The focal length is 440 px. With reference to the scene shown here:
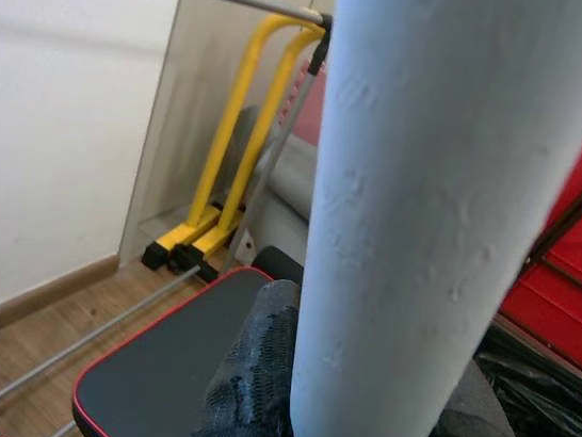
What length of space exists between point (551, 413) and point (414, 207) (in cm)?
116.2

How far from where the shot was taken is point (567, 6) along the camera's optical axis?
3.5 cm

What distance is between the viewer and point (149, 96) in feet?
3.049

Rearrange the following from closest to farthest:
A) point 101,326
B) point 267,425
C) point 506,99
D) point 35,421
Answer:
point 506,99, point 267,425, point 35,421, point 101,326

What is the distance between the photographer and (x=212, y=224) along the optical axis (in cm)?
131.2

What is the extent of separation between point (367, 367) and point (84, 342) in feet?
3.505

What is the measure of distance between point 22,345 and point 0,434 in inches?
7.29

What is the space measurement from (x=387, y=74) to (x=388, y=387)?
3.8 centimetres

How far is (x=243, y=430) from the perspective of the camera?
2.39 inches

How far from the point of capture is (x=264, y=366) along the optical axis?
67 mm

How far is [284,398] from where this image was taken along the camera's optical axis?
6.4 centimetres

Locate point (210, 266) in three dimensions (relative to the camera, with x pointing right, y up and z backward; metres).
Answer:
(-0.228, -0.138, -1.241)

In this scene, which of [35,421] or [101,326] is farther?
[101,326]

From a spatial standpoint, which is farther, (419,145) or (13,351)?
(13,351)

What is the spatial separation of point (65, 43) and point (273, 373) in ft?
2.474

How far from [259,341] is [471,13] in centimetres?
5.5

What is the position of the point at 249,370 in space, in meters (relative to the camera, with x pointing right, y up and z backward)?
(-0.006, -0.023, -0.066)

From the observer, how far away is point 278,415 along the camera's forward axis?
0.063m

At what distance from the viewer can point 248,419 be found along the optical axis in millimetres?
62

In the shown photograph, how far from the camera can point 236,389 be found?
65 millimetres

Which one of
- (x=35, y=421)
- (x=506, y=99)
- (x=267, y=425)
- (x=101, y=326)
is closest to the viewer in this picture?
(x=506, y=99)

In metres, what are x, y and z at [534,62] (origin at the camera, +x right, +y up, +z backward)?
(0.022, 0.014, -0.037)

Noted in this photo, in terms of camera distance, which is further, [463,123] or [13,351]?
[13,351]
